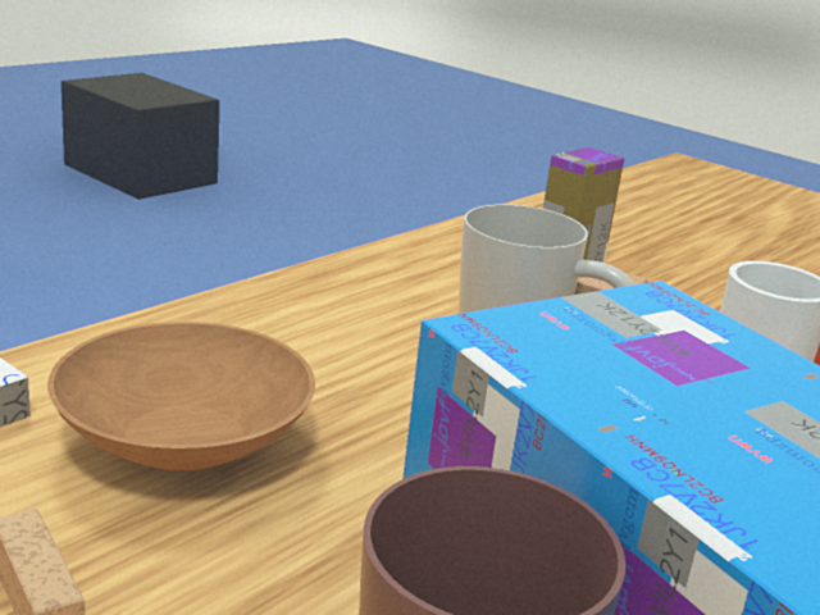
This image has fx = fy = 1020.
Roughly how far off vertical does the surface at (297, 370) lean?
29 degrees

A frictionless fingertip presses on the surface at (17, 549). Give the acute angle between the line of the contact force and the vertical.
1 degree

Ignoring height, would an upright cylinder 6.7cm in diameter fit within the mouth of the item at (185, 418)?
yes

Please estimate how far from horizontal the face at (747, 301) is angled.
89 degrees

